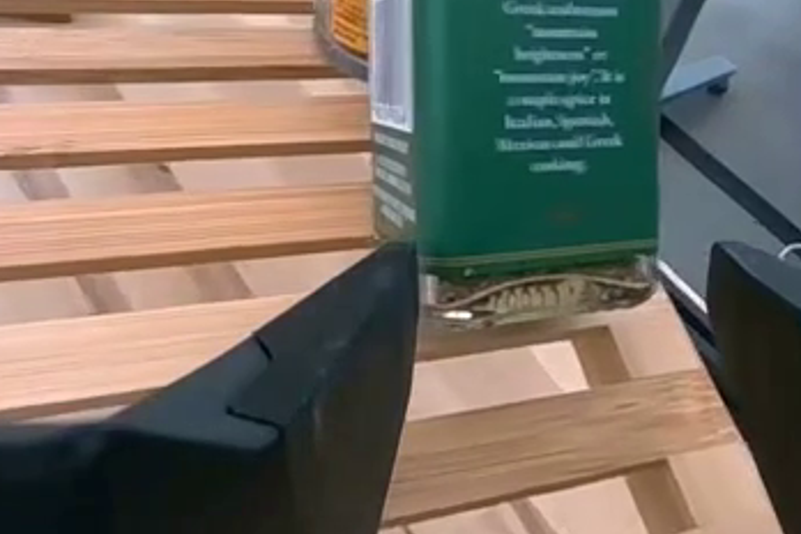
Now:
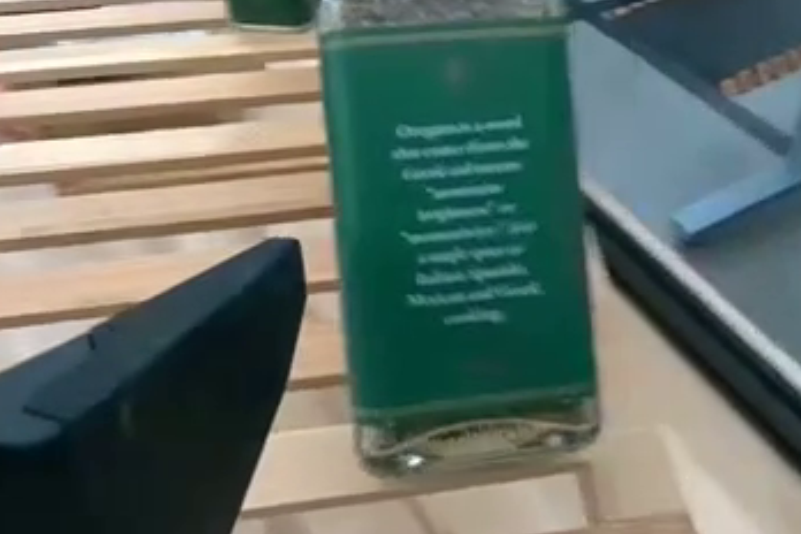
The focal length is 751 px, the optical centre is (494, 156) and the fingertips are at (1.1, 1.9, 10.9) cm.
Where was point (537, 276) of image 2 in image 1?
[619, 129]
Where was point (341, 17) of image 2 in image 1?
out of view
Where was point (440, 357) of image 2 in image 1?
[522, 206]
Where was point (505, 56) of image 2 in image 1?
out of view
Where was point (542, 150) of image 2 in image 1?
[634, 0]
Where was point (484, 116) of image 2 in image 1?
out of view
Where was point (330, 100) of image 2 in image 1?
out of view
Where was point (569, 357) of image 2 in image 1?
[639, 214]
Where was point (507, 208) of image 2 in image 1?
[599, 55]
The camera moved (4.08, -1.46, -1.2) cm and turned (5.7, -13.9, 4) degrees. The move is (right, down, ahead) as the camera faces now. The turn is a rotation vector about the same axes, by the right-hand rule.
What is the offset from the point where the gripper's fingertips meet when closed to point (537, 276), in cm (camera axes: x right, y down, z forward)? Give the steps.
Match in image 1: (619, 129)
Lens distortion: small
Corrected for the turn = (619, 129) rotated by (-5.7, 13.9, -4) degrees = (819, 189)
Disparity in x = 819 - 537 = 282 px
Pixels from centre = 819 - 494 = 325 px
Depth = (focal length * move right - pixels from centre * move ahead) / disparity = (751 * 4.08 - 325 * (-1.2)) / 282 = (3064.08 - (-390)) / 282 = 3454.08 / 282 = 12.2 cm
Right of the camera = (x - centre x) * depth / focal length = (537 - 494) * 12.2 / 751 = 0.7 cm
Down from the camera = (y - centre y) * depth / focal length = (276 - 156) * 12.2 / 751 = 1.9 cm
Offset = (right, down, depth) - fingertips = (0.7, 1.9, 12.2) - (1.1, 1.9, 10.9) = (-0.4, 0.0, 1.3) cm
Between the fingers? maybe
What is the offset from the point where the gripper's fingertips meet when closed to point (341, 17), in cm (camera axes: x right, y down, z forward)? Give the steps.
Match in image 1: out of view, so can't triangulate
Depth by eye: about 12.2 cm
Right of the camera = (x - centre x) * depth / focal length = (341 - 494) * 12.2 / 751 = -2.5 cm
Down from the camera = (y - centre y) * depth / focal length = (17 - 156) * 12.2 / 751 = -2.3 cm
Offset = (right, down, depth) - fingertips = (-2.5, -2.3, 12.2) - (1.1, 1.9, 10.9) = (-3.6, -4.2, 1.3) cm
Between the fingers? no
